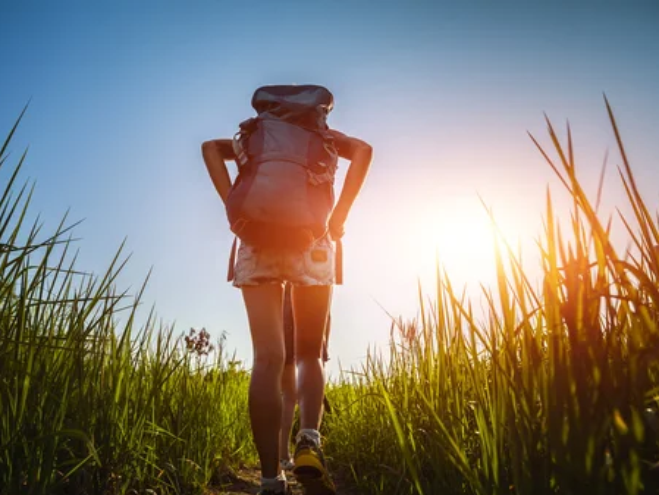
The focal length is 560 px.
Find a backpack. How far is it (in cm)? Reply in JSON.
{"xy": [284, 169], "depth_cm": 208.7}
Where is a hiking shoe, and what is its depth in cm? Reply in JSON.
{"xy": [311, 472], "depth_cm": 191.1}
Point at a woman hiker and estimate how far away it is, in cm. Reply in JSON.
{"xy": [278, 272], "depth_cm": 208.4}
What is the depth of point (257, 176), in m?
2.078
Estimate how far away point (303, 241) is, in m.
2.114
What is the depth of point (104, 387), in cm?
168.1
